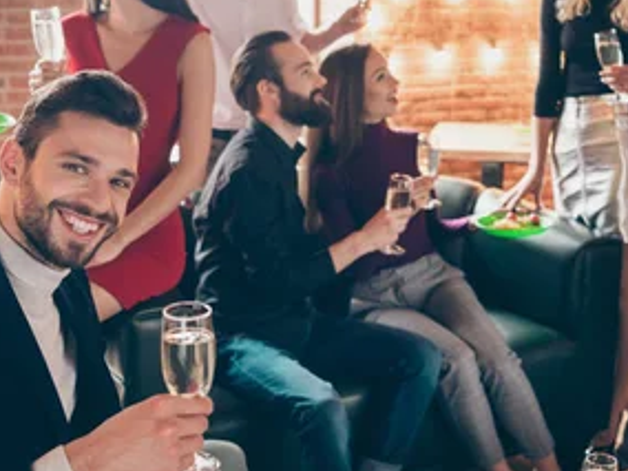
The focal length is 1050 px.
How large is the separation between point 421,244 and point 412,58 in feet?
9.68

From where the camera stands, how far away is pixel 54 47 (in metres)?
2.35

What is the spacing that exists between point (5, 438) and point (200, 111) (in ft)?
4.02

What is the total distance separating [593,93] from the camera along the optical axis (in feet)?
11.2

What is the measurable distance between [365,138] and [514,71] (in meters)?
3.45

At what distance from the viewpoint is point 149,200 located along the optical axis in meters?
2.49

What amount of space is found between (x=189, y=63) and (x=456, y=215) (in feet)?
4.89

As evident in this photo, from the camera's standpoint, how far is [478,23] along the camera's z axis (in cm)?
624

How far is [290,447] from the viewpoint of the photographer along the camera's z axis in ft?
9.13

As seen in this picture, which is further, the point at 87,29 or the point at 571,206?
the point at 571,206

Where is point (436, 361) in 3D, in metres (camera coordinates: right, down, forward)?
(0.33, 0.34, 2.89)

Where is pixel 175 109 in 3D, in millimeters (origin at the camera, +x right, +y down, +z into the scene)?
(-337, -307, 2553)

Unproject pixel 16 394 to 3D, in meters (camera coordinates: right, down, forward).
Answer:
(-0.42, 0.23, 1.50)

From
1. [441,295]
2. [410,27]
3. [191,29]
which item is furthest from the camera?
[410,27]

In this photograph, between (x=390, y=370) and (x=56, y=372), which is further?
(x=390, y=370)

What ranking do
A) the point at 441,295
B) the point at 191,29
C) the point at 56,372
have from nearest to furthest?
the point at 56,372 → the point at 191,29 → the point at 441,295

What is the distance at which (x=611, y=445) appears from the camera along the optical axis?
11.2 feet

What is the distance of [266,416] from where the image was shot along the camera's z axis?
2.71 m

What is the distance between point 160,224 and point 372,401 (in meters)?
0.77

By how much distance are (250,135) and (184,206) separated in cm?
62

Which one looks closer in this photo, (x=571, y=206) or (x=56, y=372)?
(x=56, y=372)

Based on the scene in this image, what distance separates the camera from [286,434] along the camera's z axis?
2769mm

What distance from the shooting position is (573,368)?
3.32 metres
